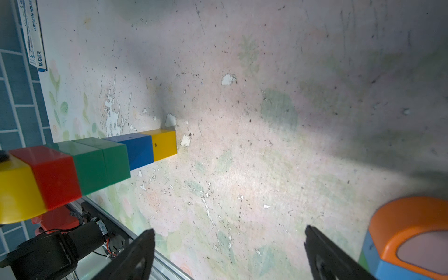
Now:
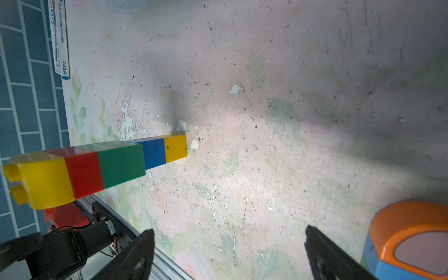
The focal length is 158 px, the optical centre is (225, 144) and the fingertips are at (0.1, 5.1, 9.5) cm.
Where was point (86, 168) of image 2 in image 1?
[59, 175]
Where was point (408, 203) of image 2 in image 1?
[411, 199]
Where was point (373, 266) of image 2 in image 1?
[374, 265]
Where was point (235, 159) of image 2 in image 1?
[228, 156]
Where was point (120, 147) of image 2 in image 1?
[100, 149]
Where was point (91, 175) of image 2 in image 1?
[65, 183]
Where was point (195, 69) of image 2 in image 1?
[183, 58]
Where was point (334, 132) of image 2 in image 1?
[334, 125]
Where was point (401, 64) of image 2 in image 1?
[408, 49]
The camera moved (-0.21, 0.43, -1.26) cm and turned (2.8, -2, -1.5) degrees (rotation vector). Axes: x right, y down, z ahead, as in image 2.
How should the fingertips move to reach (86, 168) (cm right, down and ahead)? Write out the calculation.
Match in image 1: (59, 175)
Lens distortion: small
Corrected for the turn = (59, 175) rotated by (-2.8, 2, 1.5) degrees = (68, 178)
Parallax in x = 68 − 86 = -18 px
Pixels from centre = 68 − 225 = -157 px
Depth = (focal length × move right − pixels from centre × move ahead) / parallax = (158 × (-0.21) − (-157) × (-1.26)) / (-18) = (-33.18 − 197.82) / (-18) = -231 / (-18) = 12.8 cm
Right of the camera = (x − centre x) × depth / focal length = (86 − 225) × 12.8 / 158 = -11.3 cm
Down from the camera = (y − centre y) × depth / focal length = (168 − 144) × 12.8 / 158 = 1.9 cm
From the fingertips = (right, down, depth) − fingertips = (-11.3, 1.9, 12.8) − (0.1, 5.1, 9.5) = (-11.4, -3.2, 3.3) cm
Between the fingers? no
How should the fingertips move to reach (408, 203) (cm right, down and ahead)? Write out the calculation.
Match in image 1: (411, 199)
Lens distortion: small
Corrected for the turn = (411, 199) rotated by (-2.8, 2, 1.5) degrees = (427, 216)
Parallax in x = 427 − 408 = 19 px
Pixels from centre = 427 − 225 = 202 px
Depth = (focal length × move right − pixels from centre × move ahead) / parallax = (158 × (-0.21) − 202 × (-1.26)) / 19 = (-33.18 − (-254.52)) / 19 = 221.34 / 19 = 11.6 cm
Right of the camera ≈ 13.5 cm
Down from the camera ≈ 4.1 cm
From the fingertips = (right, down, depth) − fingertips = (13.5, 4.1, 11.6) − (0.1, 5.1, 9.5) = (13.4, -1.0, 2.1) cm
Between the fingers? no
